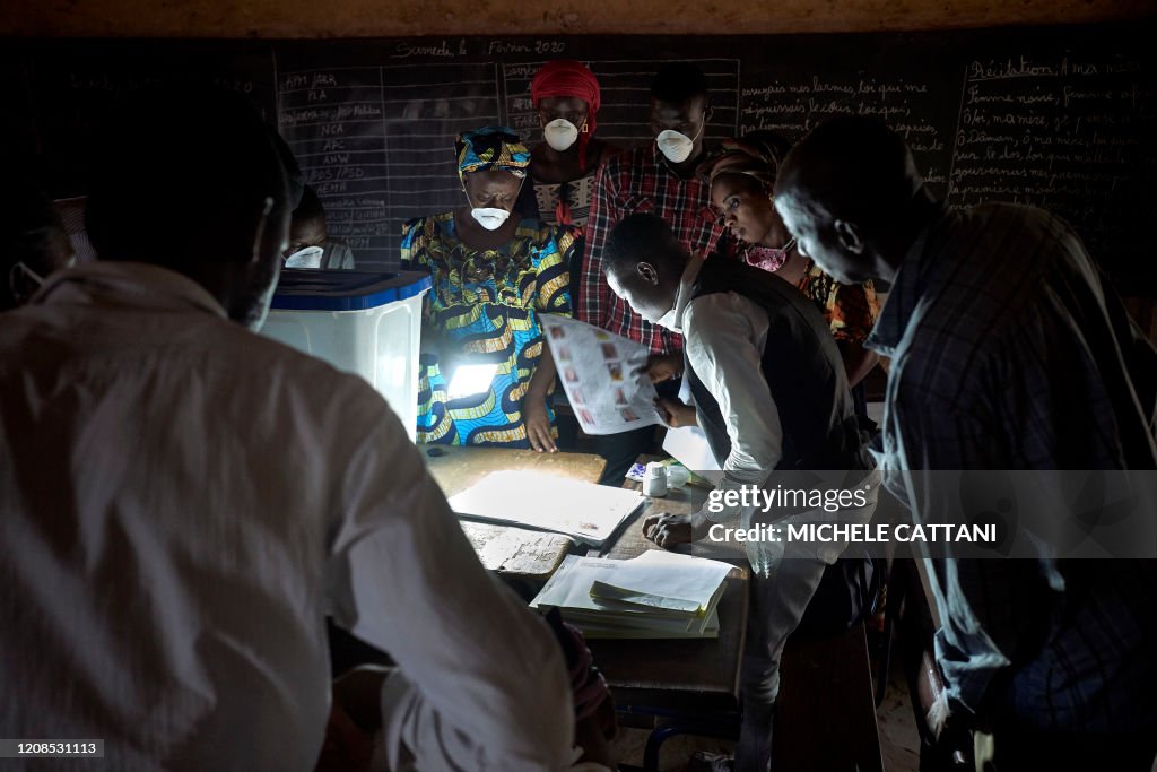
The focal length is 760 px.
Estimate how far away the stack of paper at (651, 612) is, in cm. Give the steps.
Edge pixels: (533, 599), (720, 599)
Actual size ≈ 33.0 cm
Size in the image = 720 − 533 = 187 px
Distance from the camera = focal length × actual size ÷ size in the image = 760 × 33.0 ÷ 187 = 134.1 cm
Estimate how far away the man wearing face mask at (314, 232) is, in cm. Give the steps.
Edge pixels: (310, 185), (310, 269)
Actual size ≈ 28.5 cm
Size in the image = 269 − 185 = 84 px
Distance from the camera = focal length × actual size ÷ size in the image = 760 × 28.5 ÷ 84 = 257.9 cm
